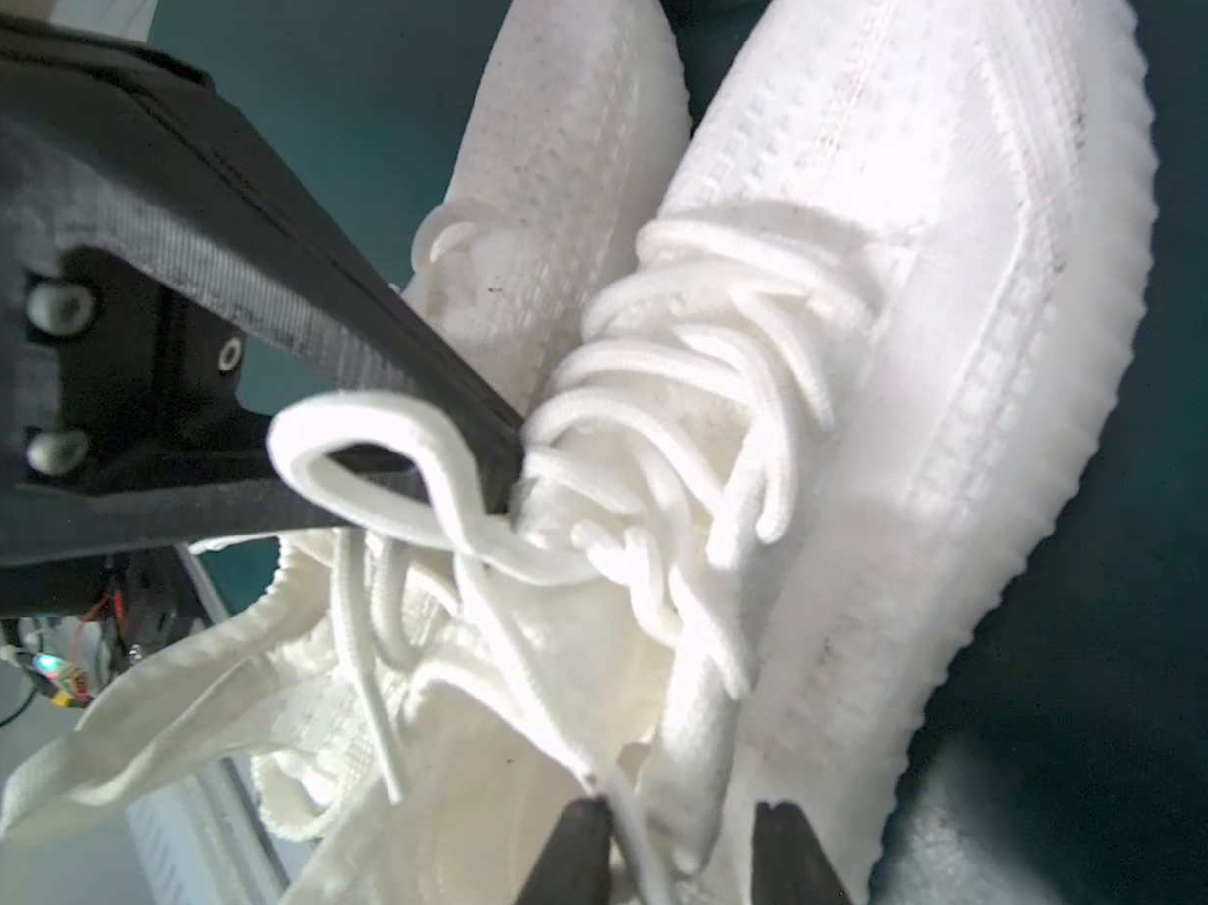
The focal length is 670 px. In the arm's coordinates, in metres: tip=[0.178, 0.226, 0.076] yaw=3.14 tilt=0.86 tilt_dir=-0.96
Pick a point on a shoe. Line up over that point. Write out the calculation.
Shoe: pixel (576, 123)
Where the gripper would land: (663, 847)
Error right in the picture ≈ -0.044 m
Error up in the picture ≈ 0.144 m
Picture right, in the arm's axes = (cos(yaw), sin(yaw)) = (cos(3.14), sin(3.14)) = (-1.000, 0.002)
Picture up, in the arm's axes = (-sin(yaw), cos(yaw)) = (-0.002, -1.000)
Move = error right × picture right + error up × picture up = -0.044 × (-1.000, 0.002) + 0.144 × (-0.002, -1.000) = (0.044, -0.144) m
New position = tip + move = (0.178, 0.226) + (0.044, -0.144) = (0.222, 0.082) m
Length of the move = √(0.044² + (-0.144)²) = 0.151 m
Lined up to begin with (within 0.02 m)? 0.151 ≥ 0.02, so no
